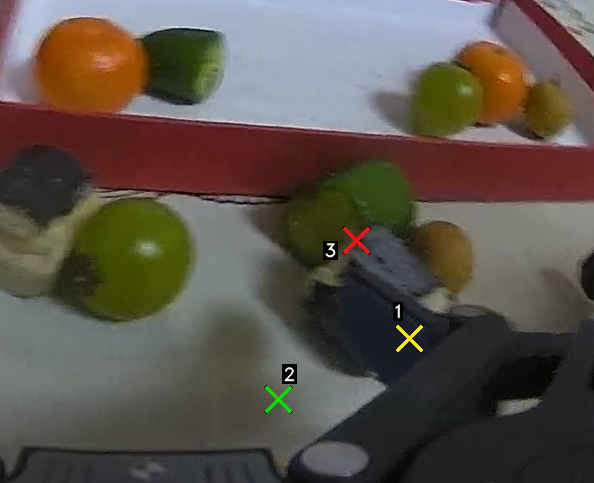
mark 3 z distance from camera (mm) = 184
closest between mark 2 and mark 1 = mark 1
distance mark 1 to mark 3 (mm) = 69
